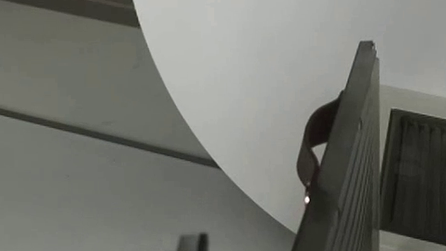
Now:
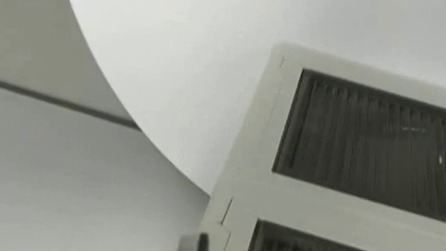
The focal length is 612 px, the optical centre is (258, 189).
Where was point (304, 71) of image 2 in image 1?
[393, 111]
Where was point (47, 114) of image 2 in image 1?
[130, 159]
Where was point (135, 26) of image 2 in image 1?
[217, 75]
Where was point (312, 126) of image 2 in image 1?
[407, 171]
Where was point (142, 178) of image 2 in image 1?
[226, 218]
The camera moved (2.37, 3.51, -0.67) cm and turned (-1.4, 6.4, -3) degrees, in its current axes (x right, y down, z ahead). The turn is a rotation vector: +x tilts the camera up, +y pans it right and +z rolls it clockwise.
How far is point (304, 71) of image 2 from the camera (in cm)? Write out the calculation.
Match in image 1: (393, 111)
Lens distortion: small
Without the rotation = (393, 111) rotated by (1.4, -6.4, 3) degrees = (327, 103)
Disparity in y = 103 - 71 = 32 px
Pixels from centre = 103 - 189 = -86 px
Depth = (focal length * move down - pixels from centre * move ahead) / disparity = (612 * 3.51 - (-86) * (-0.67)) / 32 = (2148.12 - 57.62) / 32 = 2090.5 / 32 = 65.3 cm
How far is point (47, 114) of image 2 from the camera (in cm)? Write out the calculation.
Match in image 1: (130, 159)
Lens distortion: small
Without the rotation = (130, 159) rotated by (1.4, -6.4, 3) degrees = (59, 134)
Disparity in y = 134 - 114 = 20 px
Pixels from centre = 134 - 189 = -55 px
Depth = (focal length * move down - pixels from centre * move ahead) / disparity = (612 * 3.51 - (-55) * (-0.67)) / 20 = (2148.12 - 36.85) / 20 = 2111.27 / 20 = 105.6 cm
